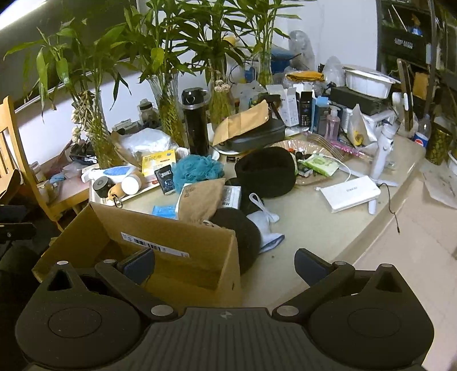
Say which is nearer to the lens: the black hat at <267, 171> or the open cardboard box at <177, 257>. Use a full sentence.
Between the black hat at <267, 171> and the open cardboard box at <177, 257>, the one closer to the camera is the open cardboard box.
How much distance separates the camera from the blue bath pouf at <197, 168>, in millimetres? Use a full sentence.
The distance from the camera to the blue bath pouf at <197, 168> is 503 mm.
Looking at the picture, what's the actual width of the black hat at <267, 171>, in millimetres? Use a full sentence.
The real-world width of the black hat at <267, 171> is close to 143 mm.
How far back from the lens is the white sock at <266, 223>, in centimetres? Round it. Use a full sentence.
The white sock at <266, 223> has a depth from the camera of 43 cm.
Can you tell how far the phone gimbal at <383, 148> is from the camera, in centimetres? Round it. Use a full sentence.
Relative to the camera, the phone gimbal at <383, 148> sits at a depth of 42 cm.
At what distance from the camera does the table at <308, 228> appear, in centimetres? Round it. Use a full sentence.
The table at <308, 228> appears at a camera distance of 44 cm.
